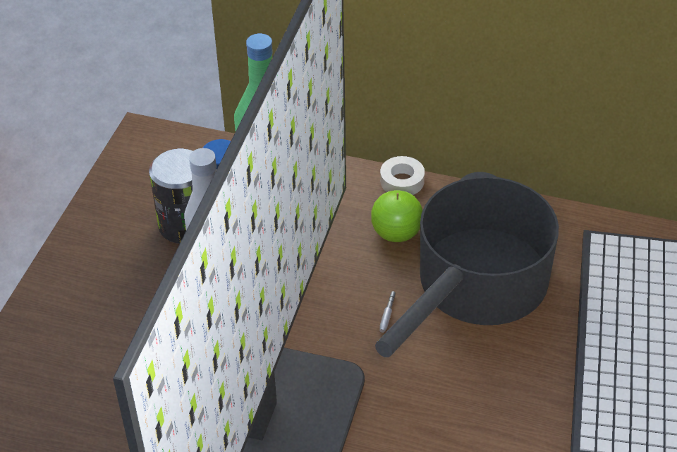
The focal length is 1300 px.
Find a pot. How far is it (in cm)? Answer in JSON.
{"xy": [483, 244], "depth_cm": 169.9}
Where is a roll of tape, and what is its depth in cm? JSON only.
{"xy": [404, 168], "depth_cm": 179.3}
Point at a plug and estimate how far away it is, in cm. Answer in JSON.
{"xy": [387, 313], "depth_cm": 161.1}
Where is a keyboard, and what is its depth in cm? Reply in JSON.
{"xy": [626, 345], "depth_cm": 156.1}
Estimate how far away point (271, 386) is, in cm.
147.9
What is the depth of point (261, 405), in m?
1.445
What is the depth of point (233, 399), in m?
1.283
